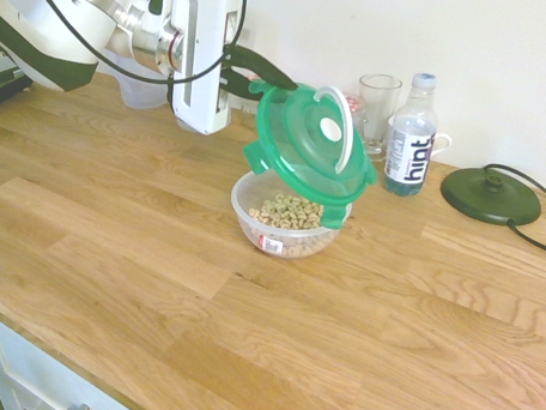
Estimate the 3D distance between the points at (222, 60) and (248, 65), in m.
0.040
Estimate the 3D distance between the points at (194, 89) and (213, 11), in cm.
11.0
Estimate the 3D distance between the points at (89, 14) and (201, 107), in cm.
17.8
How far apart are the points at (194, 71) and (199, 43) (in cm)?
3.9
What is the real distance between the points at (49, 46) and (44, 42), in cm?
0.9
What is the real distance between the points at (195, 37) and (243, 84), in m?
0.085
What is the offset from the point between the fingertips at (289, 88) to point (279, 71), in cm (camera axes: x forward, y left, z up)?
0.7, 1.1, 2.1
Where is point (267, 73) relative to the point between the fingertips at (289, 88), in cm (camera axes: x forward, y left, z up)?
-0.3, 2.5, 1.6
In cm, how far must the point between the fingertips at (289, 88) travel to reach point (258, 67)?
4.4
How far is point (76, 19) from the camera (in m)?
0.556
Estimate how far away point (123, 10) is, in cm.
60.3
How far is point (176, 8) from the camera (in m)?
0.579
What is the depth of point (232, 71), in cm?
58.6
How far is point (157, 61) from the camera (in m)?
0.610
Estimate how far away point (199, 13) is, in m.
0.568
